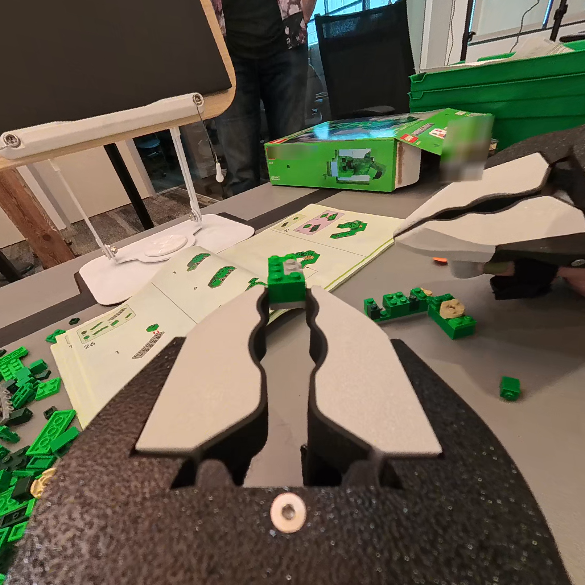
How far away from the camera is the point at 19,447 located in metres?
0.194

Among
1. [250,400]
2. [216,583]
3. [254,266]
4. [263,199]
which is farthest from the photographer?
[263,199]

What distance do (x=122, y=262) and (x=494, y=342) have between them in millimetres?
441

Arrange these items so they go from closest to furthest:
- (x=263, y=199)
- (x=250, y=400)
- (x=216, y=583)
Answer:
(x=216, y=583) < (x=250, y=400) < (x=263, y=199)

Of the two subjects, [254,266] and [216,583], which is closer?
[216,583]

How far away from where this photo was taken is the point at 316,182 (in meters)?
0.547

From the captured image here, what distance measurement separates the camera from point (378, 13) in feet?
4.052

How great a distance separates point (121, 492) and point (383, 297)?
0.731 feet

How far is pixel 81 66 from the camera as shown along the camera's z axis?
11.85 inches

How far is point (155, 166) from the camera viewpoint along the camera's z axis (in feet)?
11.582

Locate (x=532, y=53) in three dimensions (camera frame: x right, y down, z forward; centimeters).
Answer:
(35.7, -35.3, 46.8)

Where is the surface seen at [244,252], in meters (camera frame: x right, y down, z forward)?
(-0.063, -0.050, 0.378)

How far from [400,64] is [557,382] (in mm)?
1552

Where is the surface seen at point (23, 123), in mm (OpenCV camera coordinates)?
(-255, -159, 280)

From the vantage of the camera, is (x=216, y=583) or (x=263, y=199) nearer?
(x=216, y=583)

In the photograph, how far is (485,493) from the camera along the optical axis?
0.055 metres

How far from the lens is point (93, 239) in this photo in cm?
260.4

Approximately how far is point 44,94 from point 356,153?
385 millimetres

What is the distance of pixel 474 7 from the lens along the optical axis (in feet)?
11.315

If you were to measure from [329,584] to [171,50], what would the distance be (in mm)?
463

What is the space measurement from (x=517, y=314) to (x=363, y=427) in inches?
8.81

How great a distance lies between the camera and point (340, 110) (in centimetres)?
127.6

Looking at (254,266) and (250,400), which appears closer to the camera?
(250,400)
